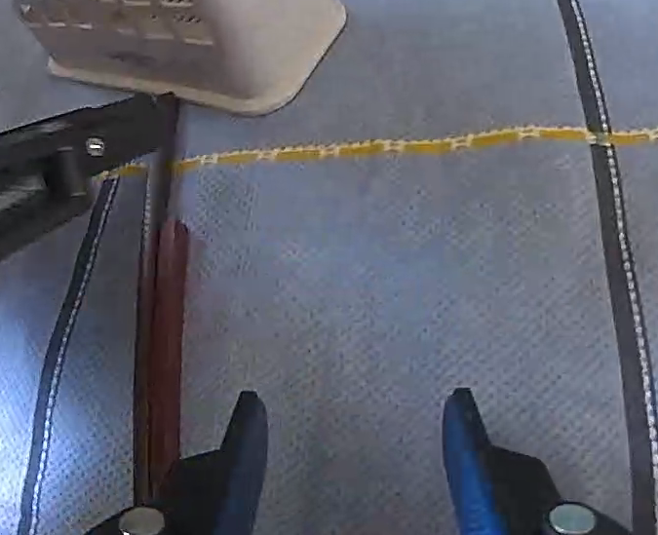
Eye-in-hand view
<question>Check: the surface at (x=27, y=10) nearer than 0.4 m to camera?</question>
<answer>Yes.</answer>
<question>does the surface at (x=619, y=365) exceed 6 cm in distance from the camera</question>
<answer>Yes.</answer>
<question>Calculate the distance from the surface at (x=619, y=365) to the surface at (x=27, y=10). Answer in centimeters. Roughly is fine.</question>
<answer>24</answer>
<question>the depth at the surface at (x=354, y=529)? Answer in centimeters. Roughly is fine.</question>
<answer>13</answer>
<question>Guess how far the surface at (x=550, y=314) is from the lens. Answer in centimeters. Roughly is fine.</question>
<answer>14</answer>
